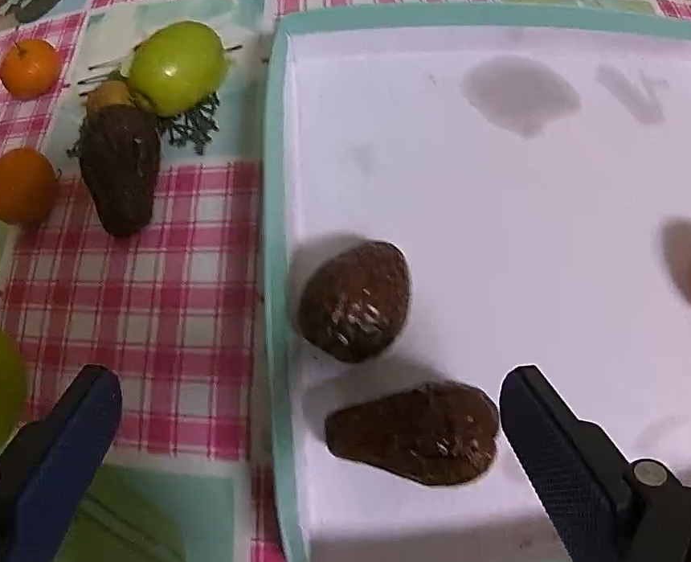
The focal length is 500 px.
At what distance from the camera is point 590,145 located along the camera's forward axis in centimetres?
20.1

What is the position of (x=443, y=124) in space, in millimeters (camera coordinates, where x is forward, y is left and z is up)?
(205, -44, 68)

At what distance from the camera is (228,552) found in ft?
0.495

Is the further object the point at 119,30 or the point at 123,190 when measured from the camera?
the point at 119,30

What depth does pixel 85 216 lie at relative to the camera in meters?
0.198

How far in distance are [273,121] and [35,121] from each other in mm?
148

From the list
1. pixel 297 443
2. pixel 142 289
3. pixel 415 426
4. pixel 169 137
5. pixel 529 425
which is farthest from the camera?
pixel 169 137

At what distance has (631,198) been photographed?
0.192m

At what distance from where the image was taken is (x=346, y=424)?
14.7 cm

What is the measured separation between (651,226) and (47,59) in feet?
1.023

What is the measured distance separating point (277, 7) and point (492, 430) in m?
0.229

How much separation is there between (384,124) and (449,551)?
17.2cm

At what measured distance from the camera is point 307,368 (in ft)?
0.562

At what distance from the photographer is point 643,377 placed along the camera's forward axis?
166 millimetres

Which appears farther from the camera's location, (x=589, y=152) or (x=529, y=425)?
(x=589, y=152)

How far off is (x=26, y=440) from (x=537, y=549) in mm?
161

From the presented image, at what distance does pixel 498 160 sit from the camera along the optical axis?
199 mm

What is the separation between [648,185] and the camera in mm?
194

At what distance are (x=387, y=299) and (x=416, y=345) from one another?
3.0cm

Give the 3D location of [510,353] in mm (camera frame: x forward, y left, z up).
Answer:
(172, -60, -27)

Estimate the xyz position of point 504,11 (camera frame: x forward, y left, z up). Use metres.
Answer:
(0.200, -0.079, 0.125)

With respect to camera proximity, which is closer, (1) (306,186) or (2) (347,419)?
(2) (347,419)

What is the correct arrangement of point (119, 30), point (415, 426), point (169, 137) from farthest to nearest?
point (119, 30)
point (169, 137)
point (415, 426)
